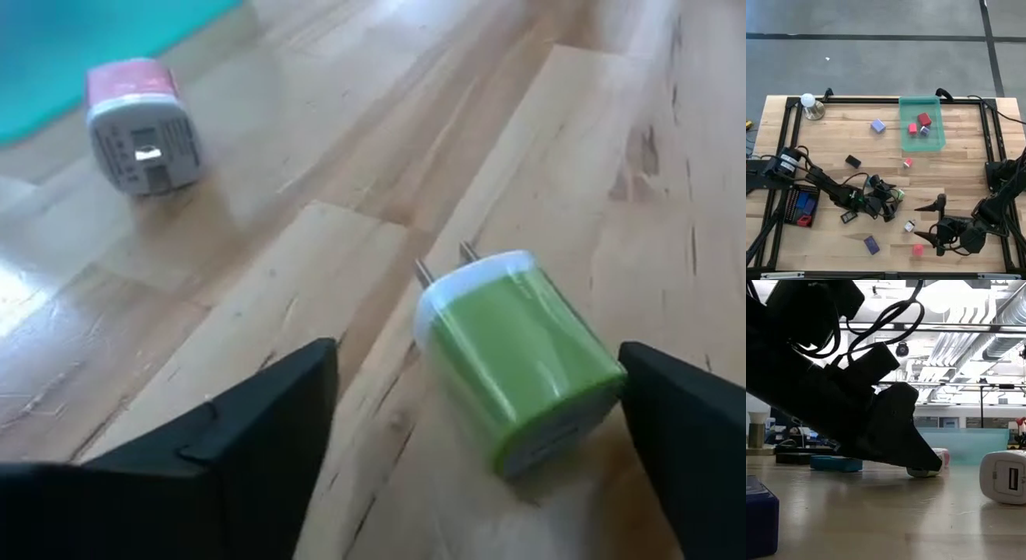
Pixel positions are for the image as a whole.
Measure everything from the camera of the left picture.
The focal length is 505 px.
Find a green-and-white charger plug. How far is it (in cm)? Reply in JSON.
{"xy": [521, 378], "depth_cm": 8.7}
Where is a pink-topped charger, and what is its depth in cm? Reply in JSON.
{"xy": [142, 128], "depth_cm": 14.9}
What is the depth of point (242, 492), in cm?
6.4
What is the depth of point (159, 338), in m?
0.128
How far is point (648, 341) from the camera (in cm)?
12.7
